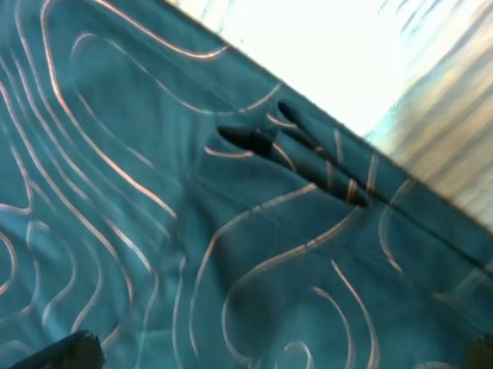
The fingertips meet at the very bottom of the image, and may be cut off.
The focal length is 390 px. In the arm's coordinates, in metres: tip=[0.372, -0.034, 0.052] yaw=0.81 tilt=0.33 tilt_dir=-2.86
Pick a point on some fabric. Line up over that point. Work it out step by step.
Fabric: at (150, 206)
Where the gripper would land: (328, 259)
Gap right in the picture ≈ -0.081 m
Gap up in the picture ≈ 0.015 m
Picture right, in the arm's axes = (cos(yaw), sin(yaw)) = (cos(0.81), sin(0.81)) = (0.689, 0.724)
Picture up, in the arm's axes = (-sin(yaw), cos(yaw)) = (-0.724, 0.689)
Move = gap right × picture right + gap up × picture up = -0.081 × (0.689, 0.724) + 0.015 × (-0.724, 0.689) = (-0.067, -0.048) m
New position = tip + move = (0.372, -0.034) + (-0.067, -0.048) = (0.305, -0.082) m
Length of the move = √((-0.067)² + (-0.048)²) = 0.082 m
Lined up before the move (within 0.02 m)? 0.082 ≥ 0.02, so no
